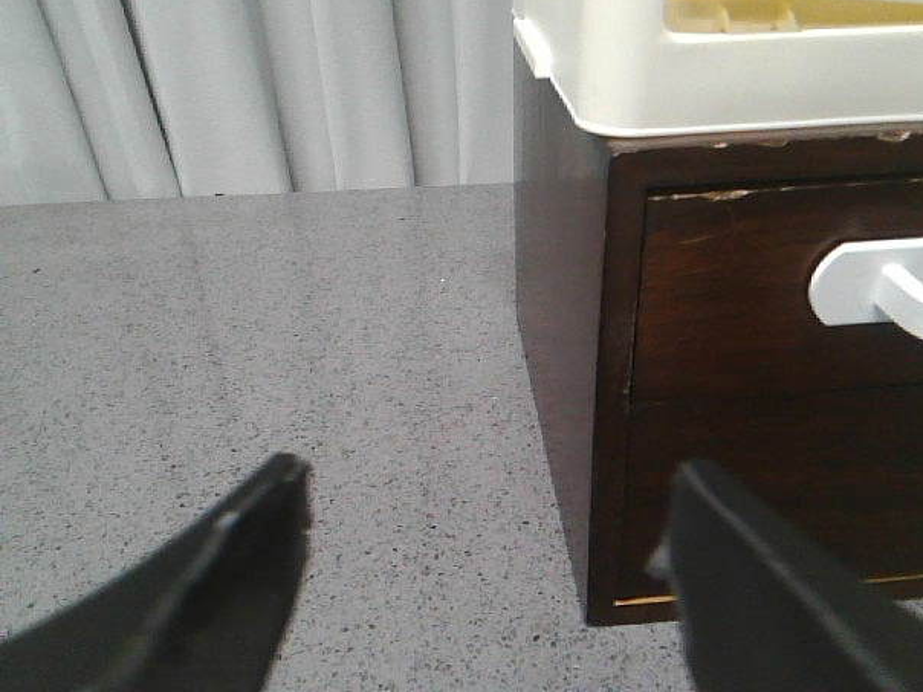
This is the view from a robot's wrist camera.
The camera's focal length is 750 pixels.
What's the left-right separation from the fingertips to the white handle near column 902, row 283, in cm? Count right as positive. 12.8
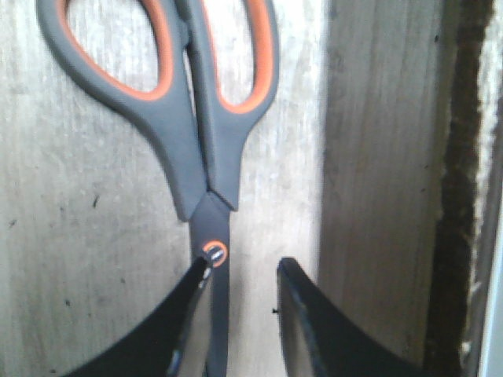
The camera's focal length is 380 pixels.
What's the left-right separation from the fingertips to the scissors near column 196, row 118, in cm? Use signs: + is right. -2.2
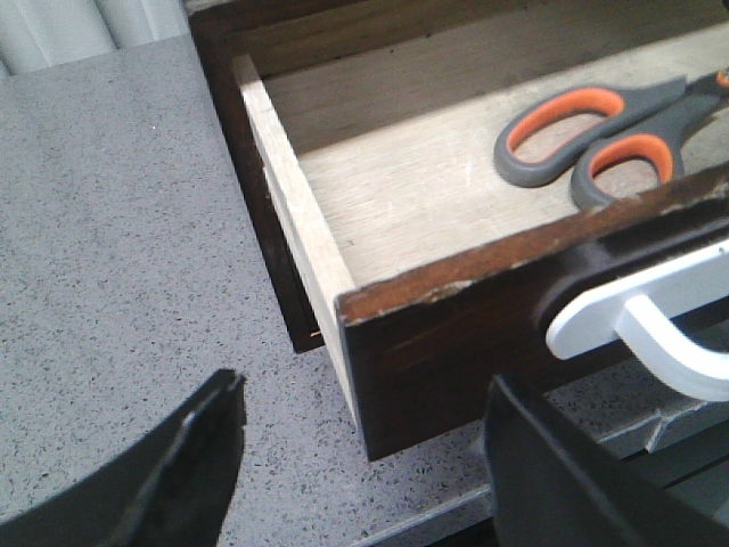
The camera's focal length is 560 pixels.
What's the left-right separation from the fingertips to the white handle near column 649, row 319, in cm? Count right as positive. 7.4
